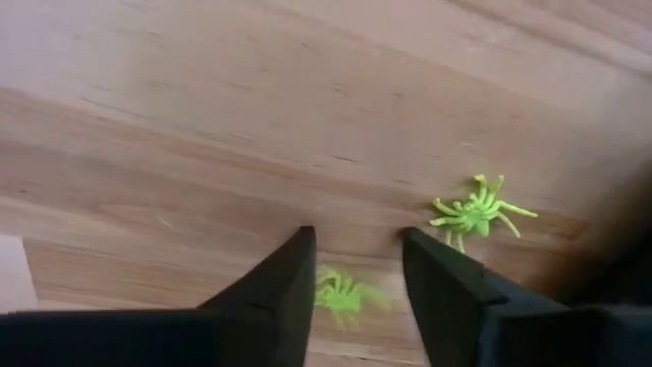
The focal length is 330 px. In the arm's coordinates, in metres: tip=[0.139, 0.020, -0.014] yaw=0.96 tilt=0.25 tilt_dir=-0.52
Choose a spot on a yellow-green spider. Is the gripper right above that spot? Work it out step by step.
Yellow-green spider: at (342, 296)
Going straight down, the gripper lands at: (364, 239)
Gap right in the picture ~ -0.007 m
Gap up in the picture ~ -0.029 m
Picture right, in the arm's axes = (cos(yaw), sin(yaw)) = (cos(0.96), sin(0.96)) = (0.574, 0.819)
Picture up, in the arm's axes = (-sin(yaw), cos(yaw)) = (-0.819, 0.574)
Move = gap right * picture right + gap up * picture up = -0.007 * (0.574, 0.819) + (-0.029) * (-0.819, 0.574) = (0.020, -0.022) m
Goal = tip + move = (0.139, 0.020) + (0.020, -0.022) = (0.159, -0.002) m
Length of the move = sqrt(0.020**2 + (-0.022)**2) = 0.030 m
Lined up (within 0.02 m)? 0.030 >= 0.02, so no
